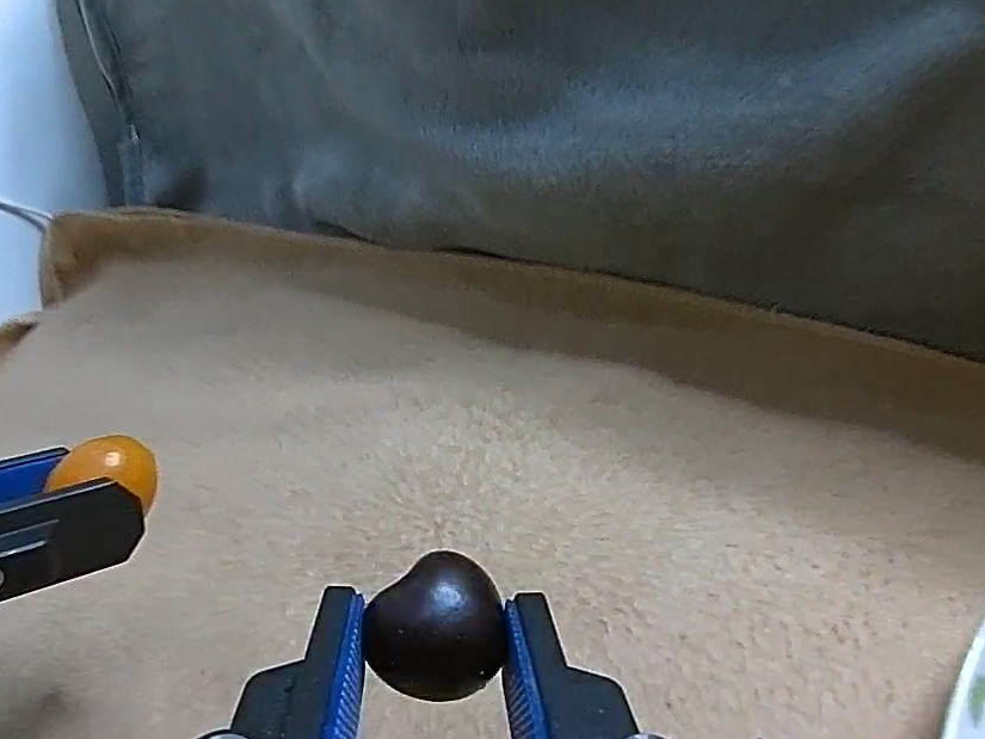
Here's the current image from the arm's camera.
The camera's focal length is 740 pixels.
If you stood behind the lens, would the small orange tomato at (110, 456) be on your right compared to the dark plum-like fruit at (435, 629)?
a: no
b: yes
a
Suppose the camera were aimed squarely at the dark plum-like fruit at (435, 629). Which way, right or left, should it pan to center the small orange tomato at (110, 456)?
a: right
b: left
b
